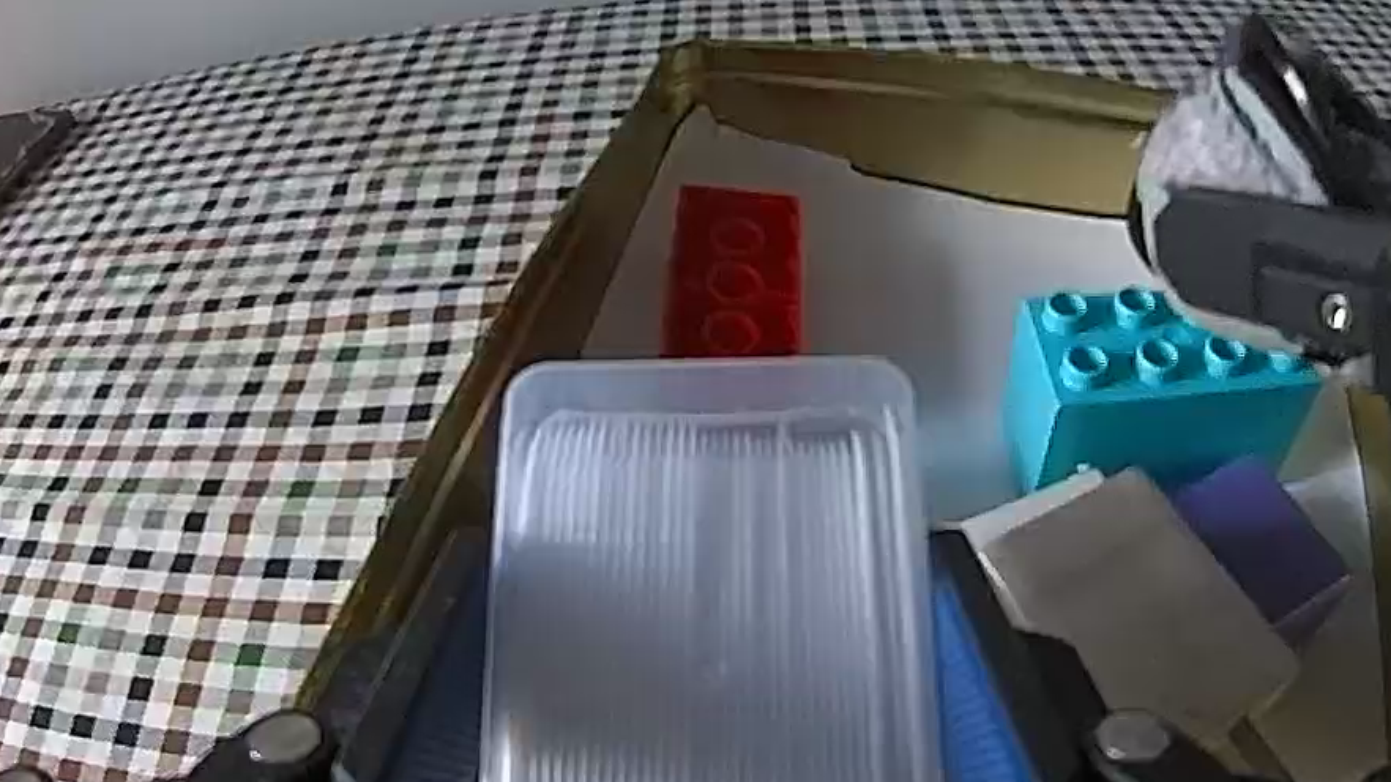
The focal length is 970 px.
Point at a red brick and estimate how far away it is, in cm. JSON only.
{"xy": [732, 273], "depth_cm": 22.2}
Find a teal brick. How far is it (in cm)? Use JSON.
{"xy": [1155, 383], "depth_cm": 17.2}
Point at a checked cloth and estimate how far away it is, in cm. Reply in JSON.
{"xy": [106, 368], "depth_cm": 25.9}
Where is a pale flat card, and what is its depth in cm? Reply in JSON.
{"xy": [1131, 620], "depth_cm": 12.8}
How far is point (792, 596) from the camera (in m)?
0.106
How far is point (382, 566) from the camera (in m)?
0.154
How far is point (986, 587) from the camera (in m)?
0.101
